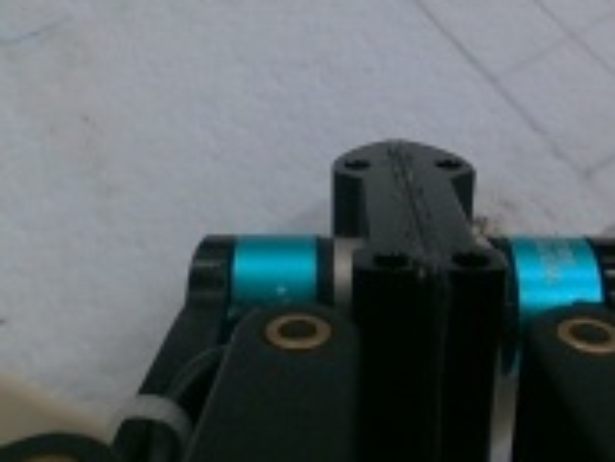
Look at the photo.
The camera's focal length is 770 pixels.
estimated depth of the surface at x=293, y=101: 132mm.
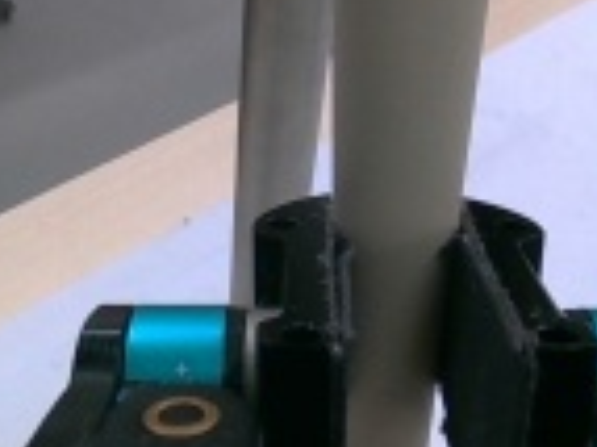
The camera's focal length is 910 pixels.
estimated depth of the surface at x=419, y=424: 110mm.
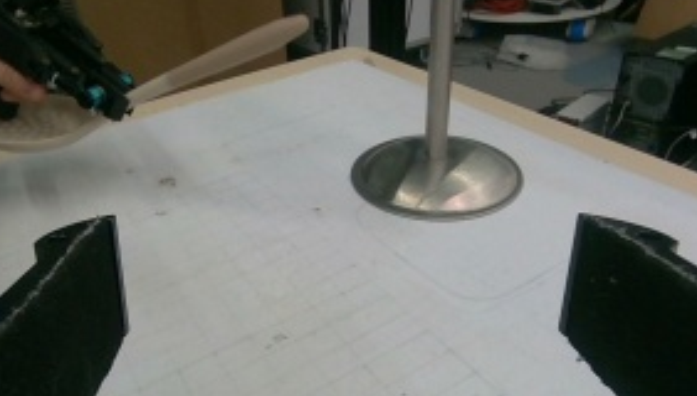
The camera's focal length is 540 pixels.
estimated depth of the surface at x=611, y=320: 86mm.
